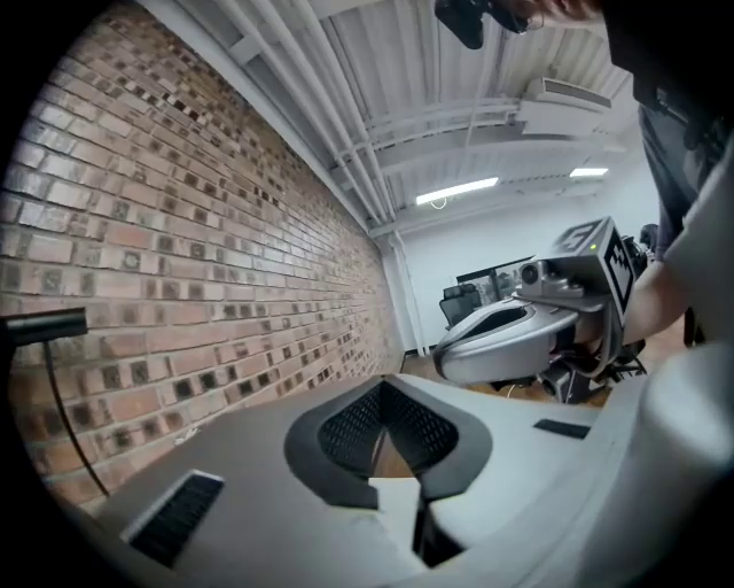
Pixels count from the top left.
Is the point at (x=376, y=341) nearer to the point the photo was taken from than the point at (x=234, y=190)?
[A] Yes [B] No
[B]

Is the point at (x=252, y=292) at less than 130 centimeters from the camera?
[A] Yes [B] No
[A]

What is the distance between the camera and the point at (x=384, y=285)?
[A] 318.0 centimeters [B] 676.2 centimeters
[A]

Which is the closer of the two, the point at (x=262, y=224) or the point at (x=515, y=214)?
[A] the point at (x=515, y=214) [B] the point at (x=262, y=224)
[B]

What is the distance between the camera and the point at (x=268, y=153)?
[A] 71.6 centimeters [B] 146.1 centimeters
[A]

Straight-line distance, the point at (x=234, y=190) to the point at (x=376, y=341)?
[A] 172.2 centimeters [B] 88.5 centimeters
[A]

